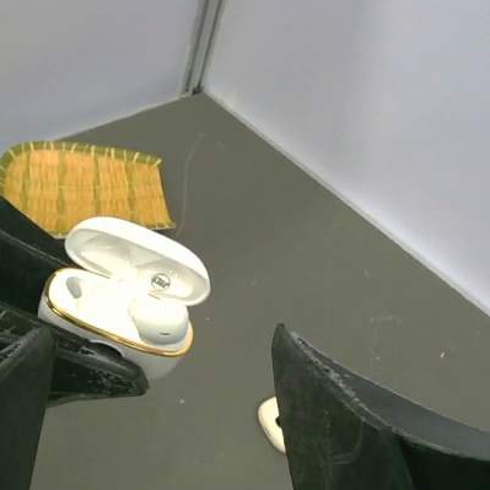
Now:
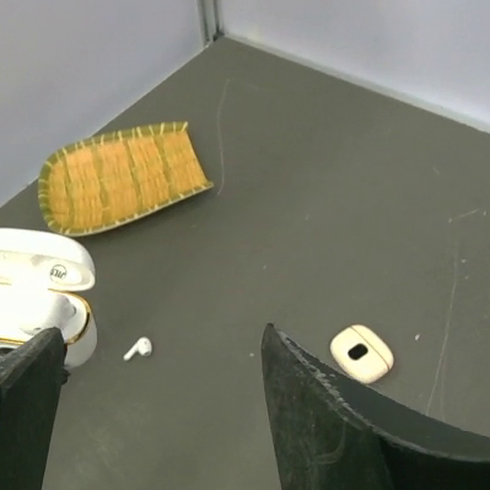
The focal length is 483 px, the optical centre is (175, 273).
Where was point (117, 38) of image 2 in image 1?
[110, 57]
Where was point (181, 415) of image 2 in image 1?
[101, 449]
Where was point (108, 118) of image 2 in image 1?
[79, 129]
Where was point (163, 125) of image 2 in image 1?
[138, 155]
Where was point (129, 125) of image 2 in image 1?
[101, 143]
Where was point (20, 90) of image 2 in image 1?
[2, 69]
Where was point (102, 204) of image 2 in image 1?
[57, 211]
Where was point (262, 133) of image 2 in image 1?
[224, 192]
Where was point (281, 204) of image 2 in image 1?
[232, 263]
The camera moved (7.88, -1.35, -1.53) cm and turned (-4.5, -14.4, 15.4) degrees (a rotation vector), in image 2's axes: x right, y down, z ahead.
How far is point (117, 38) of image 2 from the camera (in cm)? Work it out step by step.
In image 1: (110, 57)
Lens distortion: small
Without the rotation = (110, 57) rotated by (4.5, 14.4, -15.4) degrees = (169, 24)
Parallax in x = 169 - 117 = 52 px
Pixels from centre = 169 - 175 = -6 px
Depth = (focal length * move right - pixels from centre * move ahead) / parallax = (483 * 7.88 - (-6) * (-1.53)) / 52 = (3806.04 - 9.18) / 52 = 3796.86 / 52 = 73.0 cm
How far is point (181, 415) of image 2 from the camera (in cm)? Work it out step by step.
In image 1: (101, 449)
Lens distortion: small
Without the rotation = (101, 449) rotated by (4.5, 14.4, -15.4) degrees = (265, 405)
Parallax in x = 265 - 181 = 84 px
Pixels from centre = 265 - 175 = 90 px
Depth = (focal length * move right - pixels from centre * move ahead) / parallax = (483 * 7.88 - 90 * (-1.53)) / 84 = (3806.04 - (-137.7)) / 84 = 3943.74 / 84 = 46.9 cm
